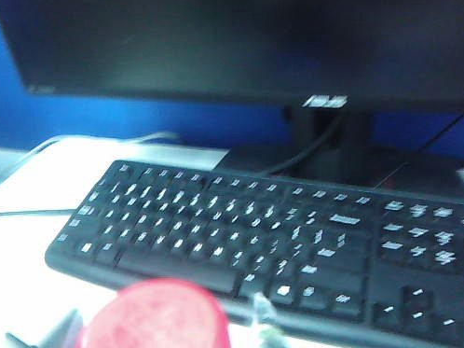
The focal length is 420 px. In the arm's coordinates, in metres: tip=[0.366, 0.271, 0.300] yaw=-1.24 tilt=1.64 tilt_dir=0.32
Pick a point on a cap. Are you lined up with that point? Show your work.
Cap: pixel (156, 327)
Spot straight below the gripper: (168, 310)
Gap right in the picture ≈ 0.001 m
Gap up in the picture ≈ -0.011 m
Picture right, in the arm's axes = (cos(yaw), sin(yaw)) = (cos(-1.24), sin(-1.24)) = (0.325, -0.946)
Picture up, in the arm's axes = (-sin(yaw), cos(yaw)) = (0.946, 0.325)
Move = gap right · picture right + gap up · picture up = 0.001 · (0.325, -0.946) + (-0.011) · (0.946, 0.325) = (-0.010, -0.005) m
Target = tip + move = (0.366, 0.271) + (-0.010, -0.005) = (0.356, 0.266) m
Length of the move = √((-0.010)² + (-0.005)²) = 0.011 m
Lined up (within 0.02 m)? 0.011 < 0.02, so yes
